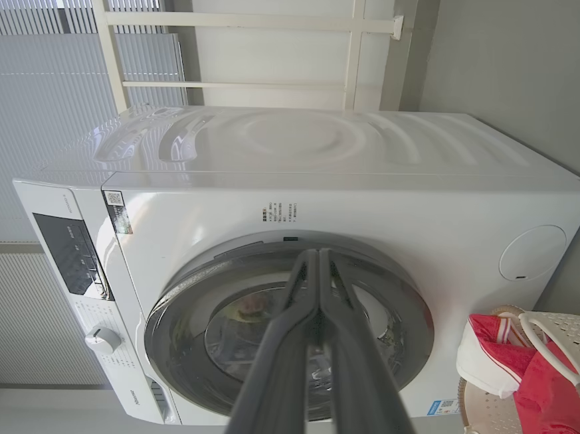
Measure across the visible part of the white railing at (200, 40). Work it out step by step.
Real span ≈ 77.0 cm
Edge pixels: (99, 40), (361, 40)
Span in the image = 361 − 99 = 262 px
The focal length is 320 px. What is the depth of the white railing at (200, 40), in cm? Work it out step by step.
Depth = focal length × real span ÷ span in the image = 320 × 77.0 ÷ 262 = 94.0 cm
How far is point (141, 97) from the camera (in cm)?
108.5
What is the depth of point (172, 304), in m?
0.45
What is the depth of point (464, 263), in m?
0.48
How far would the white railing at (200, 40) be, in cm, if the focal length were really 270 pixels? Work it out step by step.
Depth = focal length × real span ÷ span in the image = 270 × 77.0 ÷ 262 = 79.4 cm
